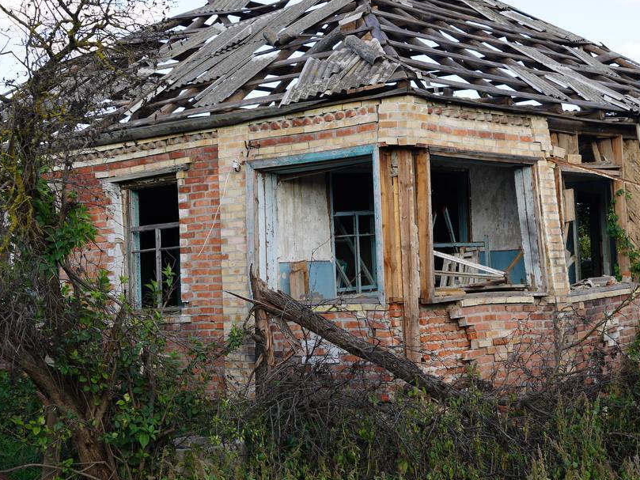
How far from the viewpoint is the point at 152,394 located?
6.17 metres

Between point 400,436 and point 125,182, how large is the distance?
20.6 feet

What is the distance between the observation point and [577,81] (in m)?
11.0

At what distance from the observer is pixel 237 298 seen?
9.69 meters

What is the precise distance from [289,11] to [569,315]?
5.85 meters

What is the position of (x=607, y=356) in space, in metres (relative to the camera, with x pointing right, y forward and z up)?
(3.66, 10.52, -1.48)

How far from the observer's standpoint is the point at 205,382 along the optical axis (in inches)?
255

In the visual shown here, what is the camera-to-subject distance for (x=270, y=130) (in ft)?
30.5

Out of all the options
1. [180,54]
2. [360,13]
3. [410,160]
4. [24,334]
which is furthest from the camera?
[180,54]

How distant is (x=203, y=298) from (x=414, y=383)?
3912 mm

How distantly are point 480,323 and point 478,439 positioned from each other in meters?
3.35

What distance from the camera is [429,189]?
8628mm

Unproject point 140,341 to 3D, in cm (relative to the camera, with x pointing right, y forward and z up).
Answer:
(-126, 605, -71)

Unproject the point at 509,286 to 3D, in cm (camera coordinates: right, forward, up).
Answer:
(218, 957, -54)

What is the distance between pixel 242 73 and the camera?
10160 mm

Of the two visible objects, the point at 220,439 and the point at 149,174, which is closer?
the point at 220,439

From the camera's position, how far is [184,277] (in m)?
10.1

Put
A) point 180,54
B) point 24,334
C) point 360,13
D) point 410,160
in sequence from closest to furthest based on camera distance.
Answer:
1. point 24,334
2. point 410,160
3. point 360,13
4. point 180,54

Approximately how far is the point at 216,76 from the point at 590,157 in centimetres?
529

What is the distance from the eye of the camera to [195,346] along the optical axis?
22.0 ft

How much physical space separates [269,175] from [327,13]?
2563 mm

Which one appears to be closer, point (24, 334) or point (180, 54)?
point (24, 334)
